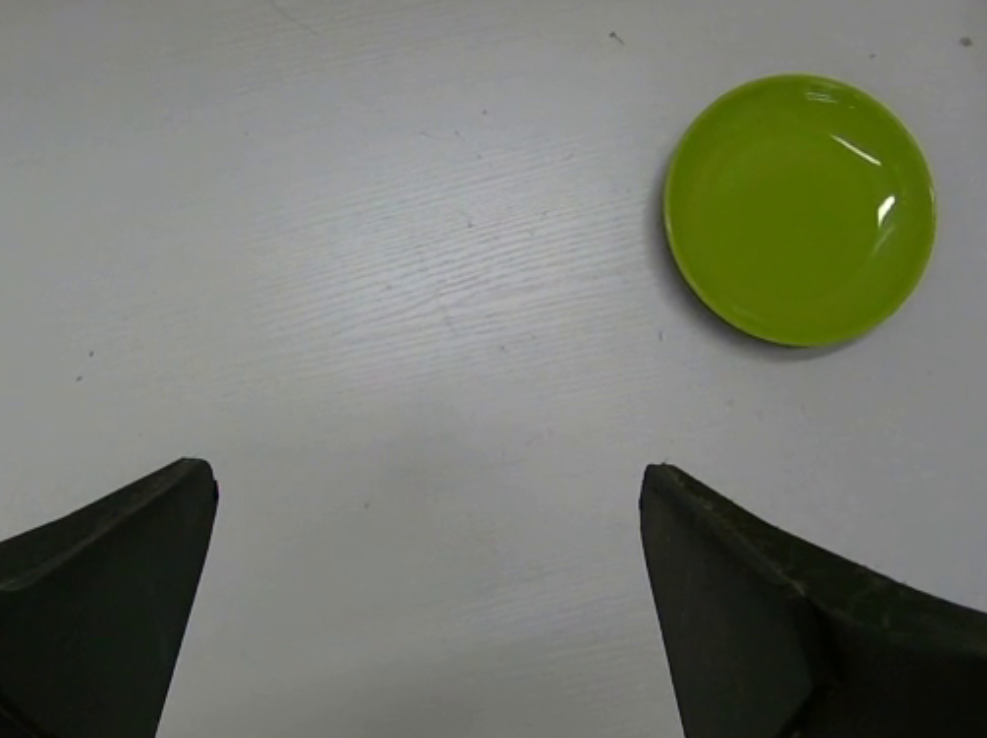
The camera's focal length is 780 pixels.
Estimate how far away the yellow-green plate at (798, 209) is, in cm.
43.6
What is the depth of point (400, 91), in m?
0.448
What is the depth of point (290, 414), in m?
0.438
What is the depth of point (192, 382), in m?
0.439
